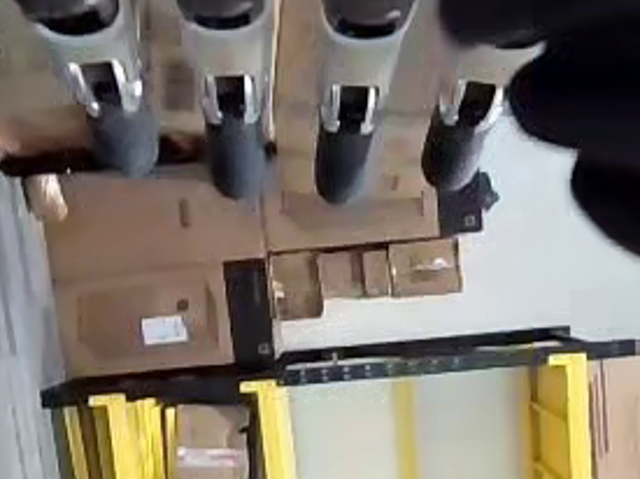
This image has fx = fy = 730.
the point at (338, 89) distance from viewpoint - 187 mm
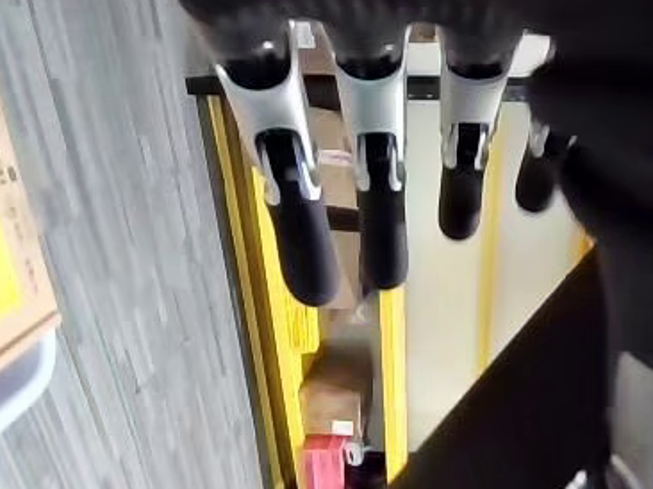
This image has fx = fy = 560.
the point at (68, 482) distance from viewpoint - 1063 mm
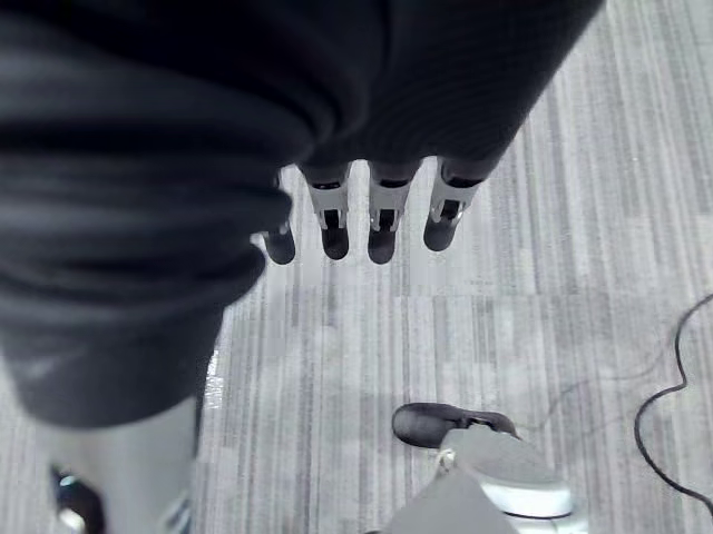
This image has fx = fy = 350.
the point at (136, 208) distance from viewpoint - 61 mm
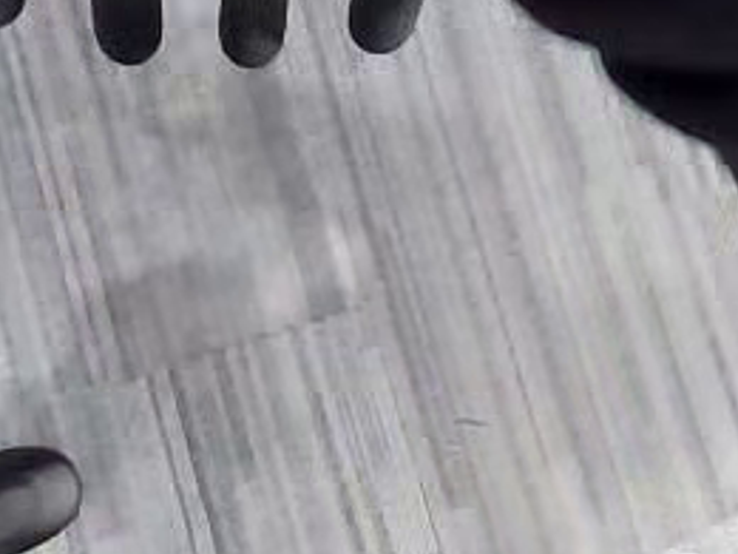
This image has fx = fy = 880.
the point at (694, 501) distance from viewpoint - 733 mm
